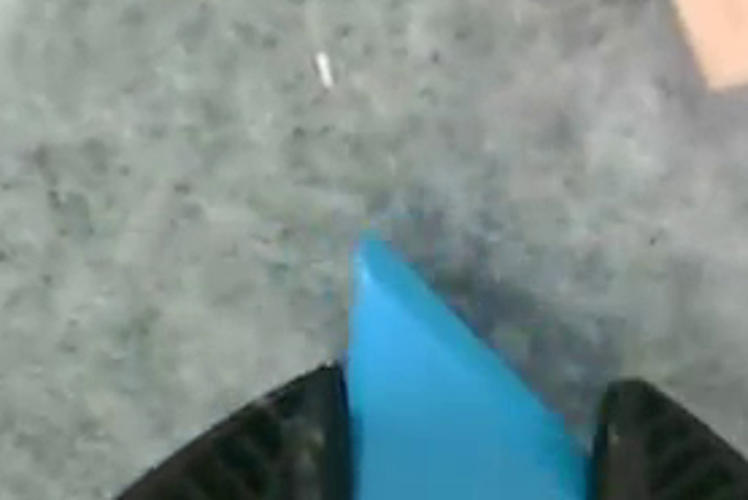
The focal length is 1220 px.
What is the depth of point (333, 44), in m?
0.10
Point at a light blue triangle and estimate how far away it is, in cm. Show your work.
Position in the image: (430, 466)
Opposite edges: (352, 451), (587, 463)
Span in the image = sqrt((587 - 352)**2 + (463 - 451)**2) = 235 px
Physical span ~ 2.1 cm
Depth = focal length * physical span / span in the image = 1220 * 2.1 / 235 = 10.9 cm
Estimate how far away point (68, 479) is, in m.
0.13
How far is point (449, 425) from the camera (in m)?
0.11
